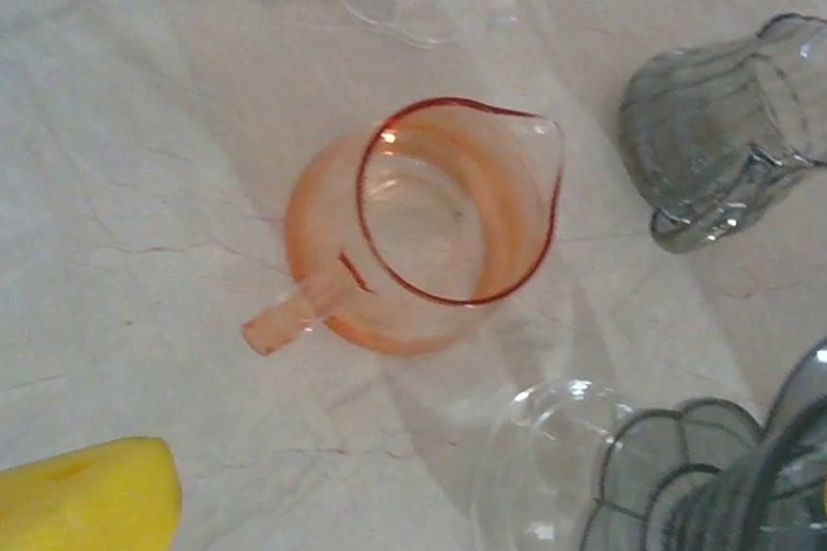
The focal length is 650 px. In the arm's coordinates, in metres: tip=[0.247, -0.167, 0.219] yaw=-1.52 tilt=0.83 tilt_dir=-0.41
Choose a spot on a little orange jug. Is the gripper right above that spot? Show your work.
Little orange jug: pixel (424, 225)
Going straight down, the gripper lands at: (288, 430)
Error right in the image ~ 0.056 m
Error up in the image ~ 0.092 m
Image right, in the arm's axes = (cos(yaw), sin(yaw)) = (cos(-1.52), sin(-1.52)) = (0.051, -0.999)
Image up, in the arm's axes = (-sin(yaw), cos(yaw)) = (0.999, 0.051)
Move = error right * image right + error up * image up = 0.056 * (0.051, -0.999) + 0.092 * (0.999, 0.051) = (0.095, -0.051) m
New position = tip + move = (0.247, -0.167) + (0.095, -0.051) = (0.342, -0.218) m
Length of the move = sqrt(0.095**2 + (-0.051)**2) = 0.108 m
Lined up (within 0.02 m)? 0.108 >= 0.02, so no
